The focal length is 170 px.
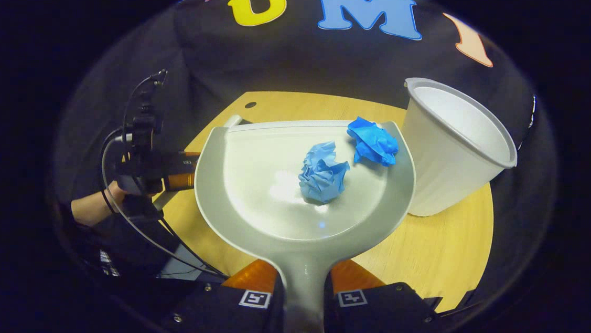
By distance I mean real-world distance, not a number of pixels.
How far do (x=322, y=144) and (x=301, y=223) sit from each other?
9.2cm

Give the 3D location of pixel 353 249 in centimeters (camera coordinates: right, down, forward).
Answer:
(4.4, 7.1, 10.8)

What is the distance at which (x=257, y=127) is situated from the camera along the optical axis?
0.19m

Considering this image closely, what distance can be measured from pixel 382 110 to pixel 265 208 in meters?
0.57

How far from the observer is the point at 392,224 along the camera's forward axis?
10.8 cm

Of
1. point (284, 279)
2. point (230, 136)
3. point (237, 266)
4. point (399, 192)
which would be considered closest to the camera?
point (284, 279)

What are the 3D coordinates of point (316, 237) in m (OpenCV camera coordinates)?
(0.019, 0.073, 0.139)

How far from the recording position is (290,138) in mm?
183

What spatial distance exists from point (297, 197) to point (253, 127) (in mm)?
105

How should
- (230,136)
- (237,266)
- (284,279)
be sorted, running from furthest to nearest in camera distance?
(237,266)
(230,136)
(284,279)

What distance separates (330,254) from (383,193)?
84mm

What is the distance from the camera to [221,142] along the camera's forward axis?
183 mm

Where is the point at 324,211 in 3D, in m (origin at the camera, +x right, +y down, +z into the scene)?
(0.027, 0.047, 0.150)

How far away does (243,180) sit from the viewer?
17.2 cm

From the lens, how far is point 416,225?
281 mm

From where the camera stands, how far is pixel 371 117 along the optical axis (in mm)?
498

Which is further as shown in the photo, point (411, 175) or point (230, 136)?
point (230, 136)

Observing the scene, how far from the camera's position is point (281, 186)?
6.52 inches

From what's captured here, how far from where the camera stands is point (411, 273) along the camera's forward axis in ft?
0.71

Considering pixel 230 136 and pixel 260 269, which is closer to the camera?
pixel 260 269

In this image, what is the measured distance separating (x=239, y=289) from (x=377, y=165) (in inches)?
6.66

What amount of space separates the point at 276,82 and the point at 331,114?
32.4 cm

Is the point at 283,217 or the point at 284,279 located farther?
the point at 283,217
